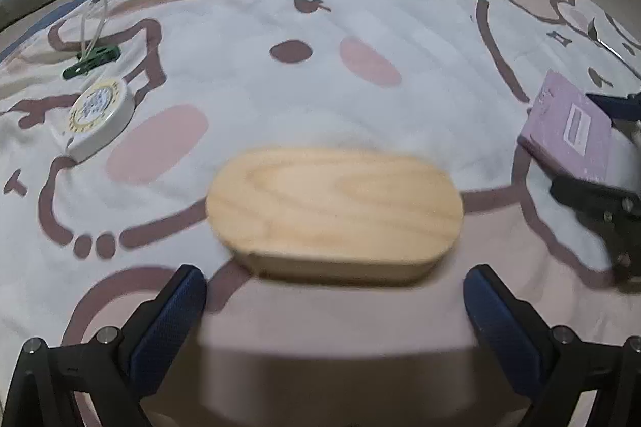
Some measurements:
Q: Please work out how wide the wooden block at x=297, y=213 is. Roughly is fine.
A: About 2 inches
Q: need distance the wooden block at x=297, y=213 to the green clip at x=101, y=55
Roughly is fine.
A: About 8 inches
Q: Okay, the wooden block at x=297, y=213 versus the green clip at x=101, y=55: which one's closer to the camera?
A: The wooden block
